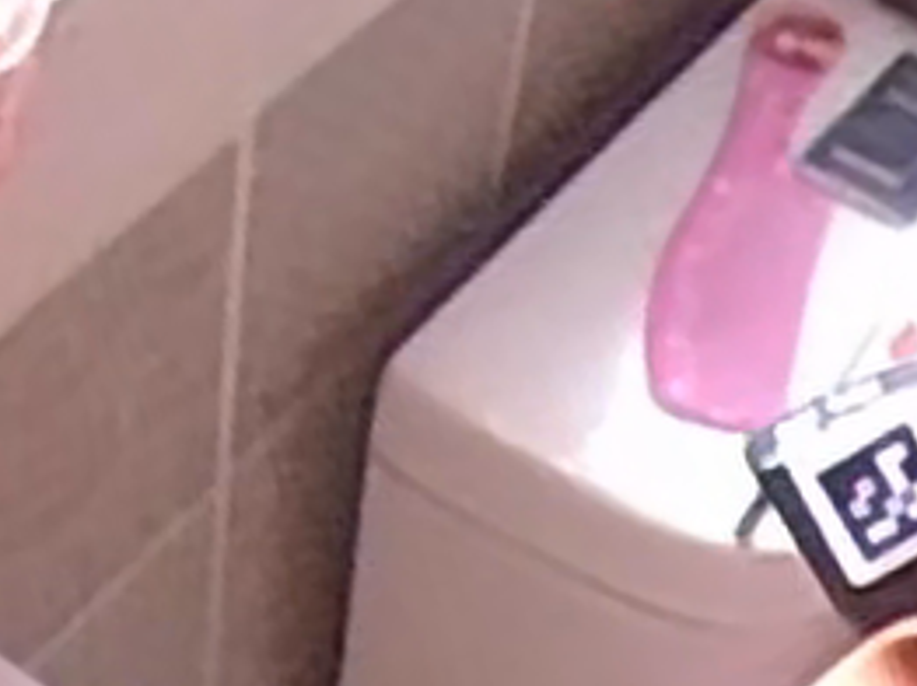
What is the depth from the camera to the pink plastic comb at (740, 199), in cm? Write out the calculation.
Opposite edges: (798, 5), (699, 427)
Real size parallel to the image plane ≈ 14.2 cm
Size in the image = √((798 - 699)² + (427 - 5)²) = 433 px
Focal length ≈ 2490 px
Depth = focal length × real size / size in the image = 2490 × 14.2 / 433 = 81.7 cm
